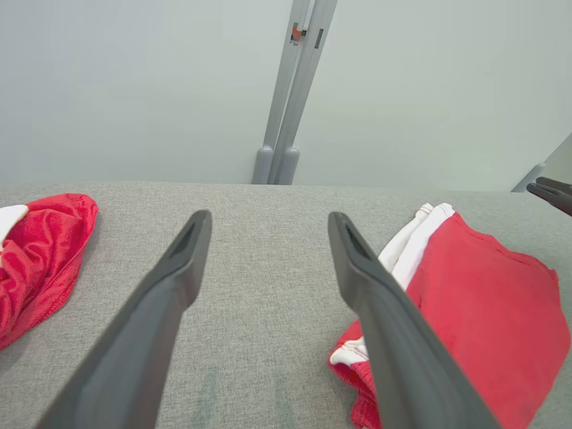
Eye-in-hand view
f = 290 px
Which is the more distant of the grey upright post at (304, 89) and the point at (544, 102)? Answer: point at (544, 102)
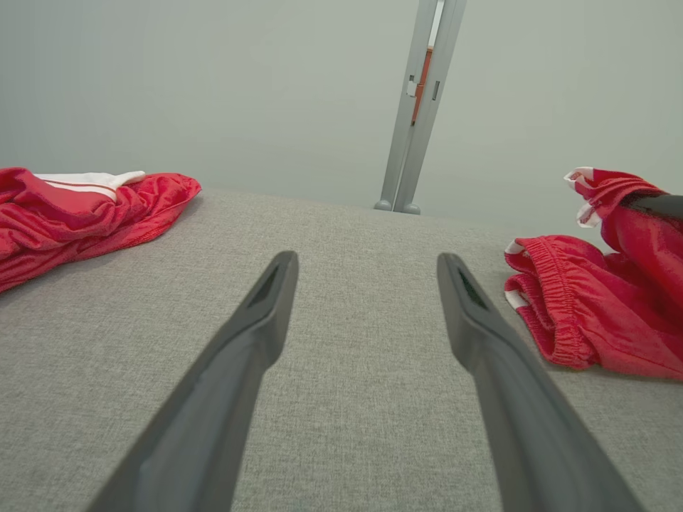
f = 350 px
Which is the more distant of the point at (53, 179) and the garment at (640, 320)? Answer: point at (53, 179)
